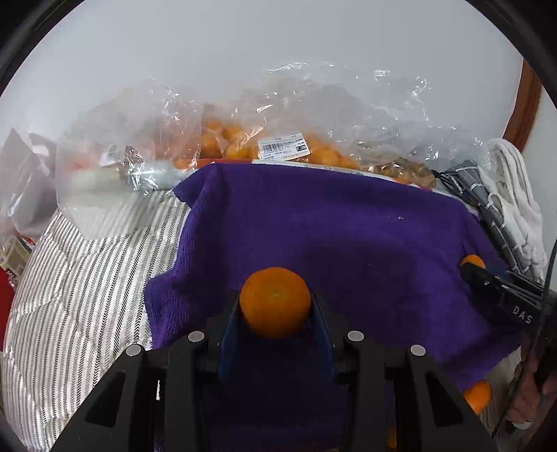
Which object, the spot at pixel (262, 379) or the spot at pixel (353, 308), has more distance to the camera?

the spot at pixel (353, 308)

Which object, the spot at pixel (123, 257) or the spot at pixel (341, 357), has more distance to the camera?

the spot at pixel (123, 257)

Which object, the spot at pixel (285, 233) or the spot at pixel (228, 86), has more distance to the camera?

the spot at pixel (228, 86)

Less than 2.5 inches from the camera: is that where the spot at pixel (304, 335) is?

no

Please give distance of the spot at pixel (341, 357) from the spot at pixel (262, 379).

2.2 inches

